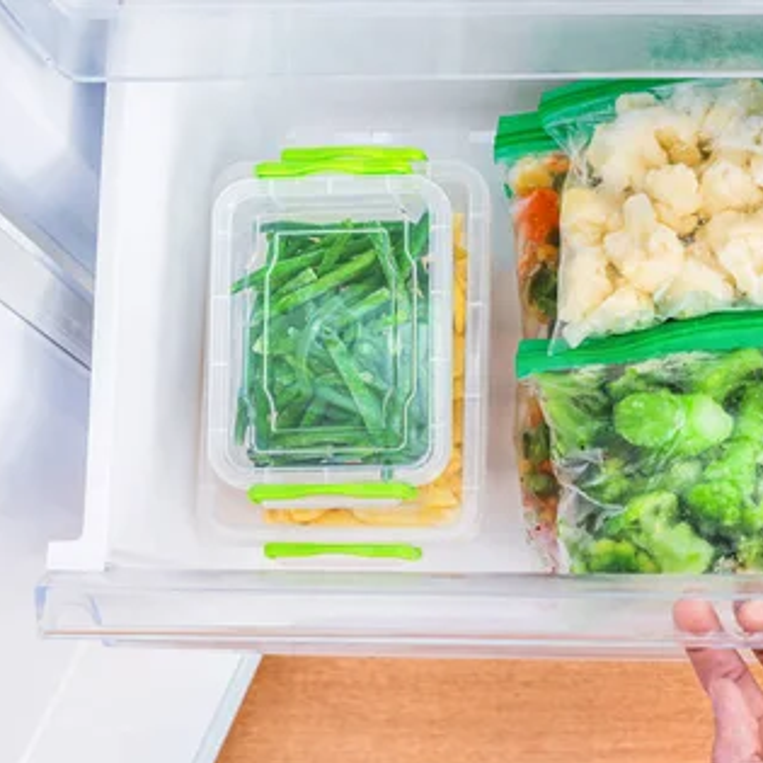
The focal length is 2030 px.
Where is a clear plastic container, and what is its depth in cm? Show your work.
Location: (466, 439)
Edges: (330, 555), (485, 187)
Apparent size = √((485 − 330)² + (555 − 187)²) = 399 px
Real size ≈ 17.2 cm
Depth = focal length × real size ÷ apparent size = 2030 × 17.2 ÷ 399 = 87.5 cm
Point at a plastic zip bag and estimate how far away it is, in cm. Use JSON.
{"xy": [739, 197], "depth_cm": 81.9}
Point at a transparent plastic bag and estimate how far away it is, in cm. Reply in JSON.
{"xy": [756, 442], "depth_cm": 81.4}
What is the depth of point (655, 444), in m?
0.820
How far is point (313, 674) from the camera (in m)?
1.098
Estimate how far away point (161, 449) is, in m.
0.846
